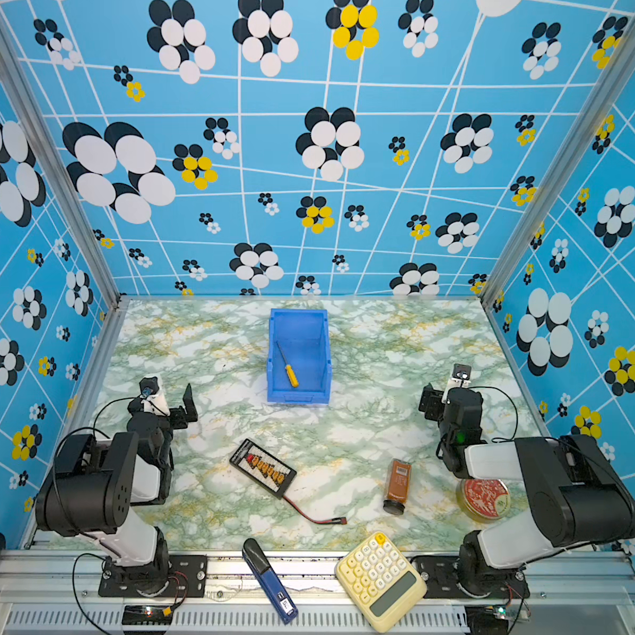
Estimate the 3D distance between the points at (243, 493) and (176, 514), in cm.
14.6
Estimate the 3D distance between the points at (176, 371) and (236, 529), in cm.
43.6
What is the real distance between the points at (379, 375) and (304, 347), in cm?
21.8
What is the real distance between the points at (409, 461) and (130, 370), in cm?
74.7
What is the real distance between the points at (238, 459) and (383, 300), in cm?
66.7
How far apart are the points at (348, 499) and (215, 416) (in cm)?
36.8
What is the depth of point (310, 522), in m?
0.813
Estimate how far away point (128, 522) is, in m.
0.565
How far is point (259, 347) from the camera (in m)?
1.101
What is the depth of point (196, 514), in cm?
82.8
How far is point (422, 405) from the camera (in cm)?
89.8
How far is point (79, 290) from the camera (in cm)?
108.7
